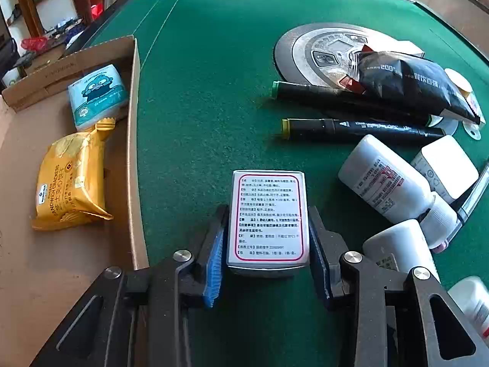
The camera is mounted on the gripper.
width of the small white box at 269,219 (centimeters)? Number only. 3.4
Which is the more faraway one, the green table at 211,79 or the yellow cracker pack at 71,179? green table
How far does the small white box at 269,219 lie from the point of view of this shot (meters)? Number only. 0.097
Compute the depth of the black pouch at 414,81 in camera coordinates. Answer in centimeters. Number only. 15.5
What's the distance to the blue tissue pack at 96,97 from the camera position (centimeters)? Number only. 15.3
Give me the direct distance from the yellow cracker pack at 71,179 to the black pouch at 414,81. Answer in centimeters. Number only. 24.9
